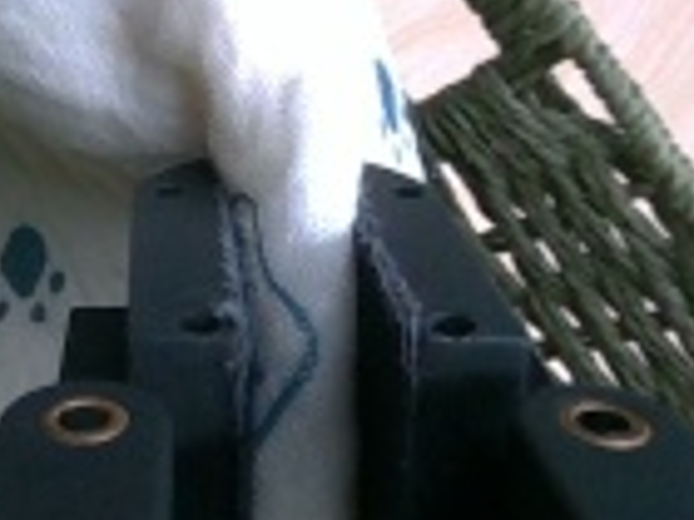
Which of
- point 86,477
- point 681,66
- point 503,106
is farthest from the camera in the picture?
point 681,66

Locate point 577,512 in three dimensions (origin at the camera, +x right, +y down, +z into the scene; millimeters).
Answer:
(13, 15, 67)

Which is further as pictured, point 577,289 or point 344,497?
point 577,289

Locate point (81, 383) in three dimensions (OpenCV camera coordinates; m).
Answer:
(-0.019, 0.009, 0.075)

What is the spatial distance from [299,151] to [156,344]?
0.026 metres

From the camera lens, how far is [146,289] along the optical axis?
0.083 metres

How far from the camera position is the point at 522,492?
7.4 cm

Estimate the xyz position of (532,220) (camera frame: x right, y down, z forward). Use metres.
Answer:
(0.036, -0.008, 0.223)

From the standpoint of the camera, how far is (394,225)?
0.094m

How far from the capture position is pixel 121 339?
8.7cm

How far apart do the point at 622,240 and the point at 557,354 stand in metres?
0.036

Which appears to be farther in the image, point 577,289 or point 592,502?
point 577,289

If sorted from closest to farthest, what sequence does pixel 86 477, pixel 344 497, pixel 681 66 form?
1. pixel 86 477
2. pixel 344 497
3. pixel 681 66

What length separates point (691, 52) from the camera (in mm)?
442

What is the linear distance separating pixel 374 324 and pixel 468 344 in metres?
0.012

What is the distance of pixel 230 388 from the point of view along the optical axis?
7.9 centimetres

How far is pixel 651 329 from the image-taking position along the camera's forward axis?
0.220 metres

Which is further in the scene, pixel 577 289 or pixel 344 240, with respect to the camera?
pixel 577 289

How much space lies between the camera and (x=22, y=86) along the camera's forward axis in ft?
0.350

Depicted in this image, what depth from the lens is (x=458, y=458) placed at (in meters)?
0.081

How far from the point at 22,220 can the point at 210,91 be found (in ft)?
0.163

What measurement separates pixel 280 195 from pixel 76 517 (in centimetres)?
4.1
